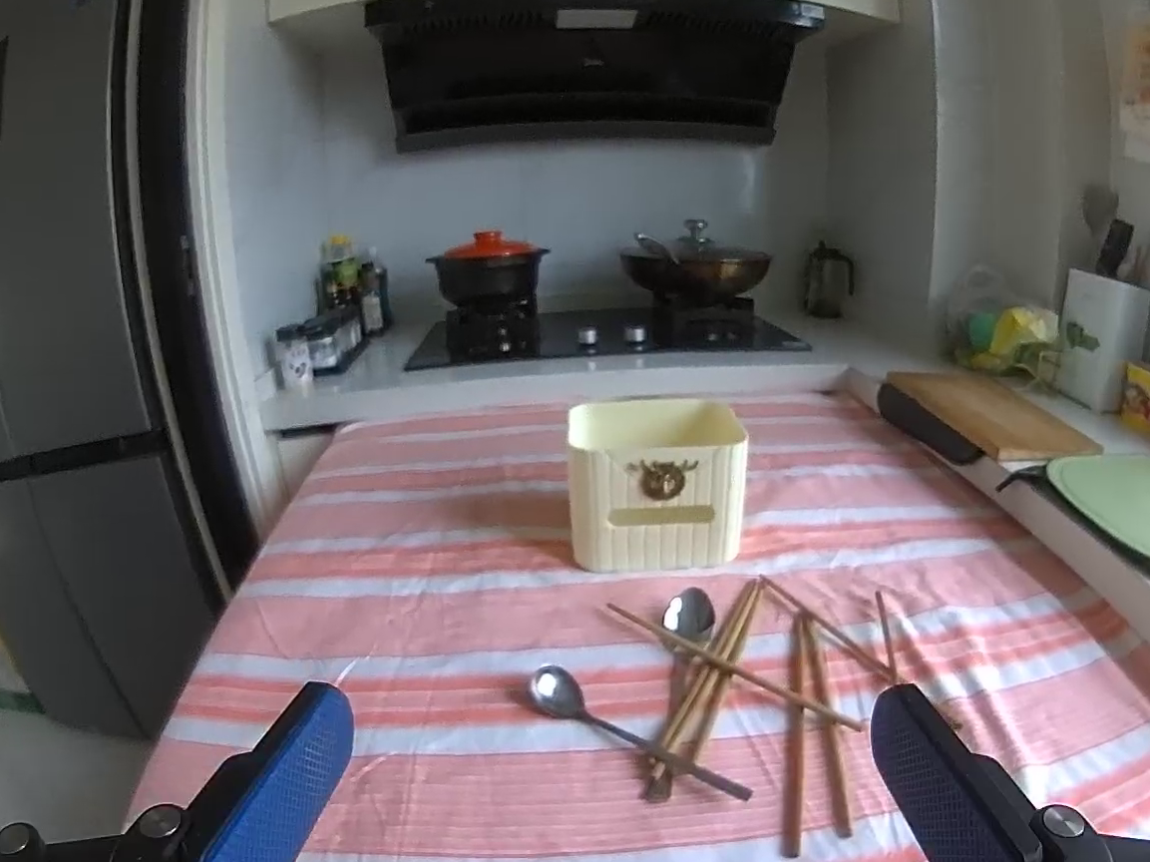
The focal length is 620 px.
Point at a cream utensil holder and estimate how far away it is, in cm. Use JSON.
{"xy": [656, 467], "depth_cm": 52.8}
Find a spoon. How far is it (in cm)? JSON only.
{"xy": [557, 696], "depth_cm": 42.4}
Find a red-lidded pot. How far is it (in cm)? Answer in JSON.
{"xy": [496, 268], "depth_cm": 109.9}
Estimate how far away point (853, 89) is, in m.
1.140
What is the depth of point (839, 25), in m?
0.976
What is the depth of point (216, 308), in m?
0.771
